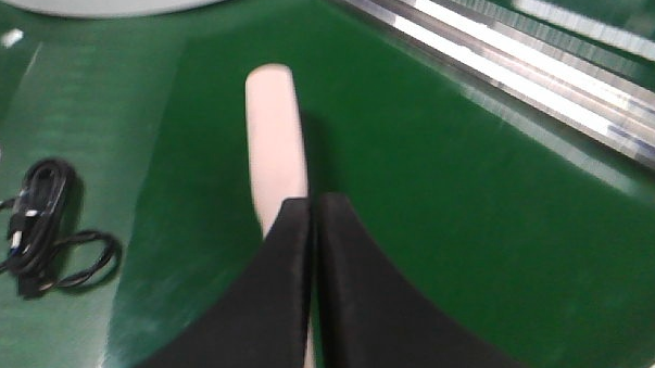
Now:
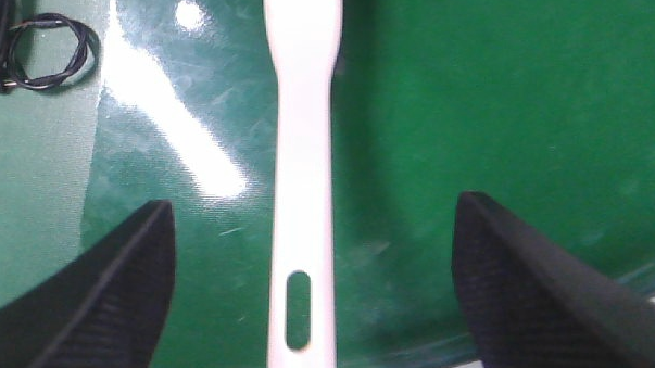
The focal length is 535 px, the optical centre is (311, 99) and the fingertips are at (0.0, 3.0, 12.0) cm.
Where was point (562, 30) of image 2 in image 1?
[480, 199]
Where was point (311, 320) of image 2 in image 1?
out of view
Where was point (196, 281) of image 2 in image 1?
out of view
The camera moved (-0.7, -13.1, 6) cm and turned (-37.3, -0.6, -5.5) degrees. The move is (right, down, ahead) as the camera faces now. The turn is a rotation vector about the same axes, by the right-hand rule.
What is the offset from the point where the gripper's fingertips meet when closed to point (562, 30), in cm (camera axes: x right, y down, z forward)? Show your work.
Match in image 1: (480, 199)
Lens distortion: small
Without the rotation = (480, 199) rotated by (37.3, 0.6, 5.5) degrees = (509, -151)
Parallax in y = -151 - 30 = -181 px
Pixels from centre = -151 - 99 = -250 px
Depth = (focal length * move down - pixels from centre * move ahead) / parallax = (535 * (-13.1) - (-250) * 6) / (-181) = (-7008.5 - (-1500)) / (-181) = -5508.5 / (-181) = 30.4 cm
Right of the camera ≈ 14.1 cm
Down from the camera ≈ -3.9 cm
From the fingertips = (right, down, depth) - fingertips = (14.1, -3.9, 30.4) - (0.0, 3.0, 12.0) = (14.1, -6.9, 18.4) cm
Between the fingers? no
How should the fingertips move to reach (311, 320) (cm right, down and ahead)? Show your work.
Match in image 1: out of view, so can't triangulate
Depth ≈ 20.6 cm
Right of the camera = (x - centre x) * depth / focal length = (311 - 311) * 20.6 / 535 = 0.0 cm
Down from the camera = (y - centre y) * depth / focal length = (320 - 99) * 20.6 / 535 = 8.5 cm
From the fingertips = (right, down, depth) - fingertips = (0.0, 8.5, 20.6) - (0.0, 3.0, 12.0) = (0.0, 5.5, 8.6) cm
Between the fingers? no
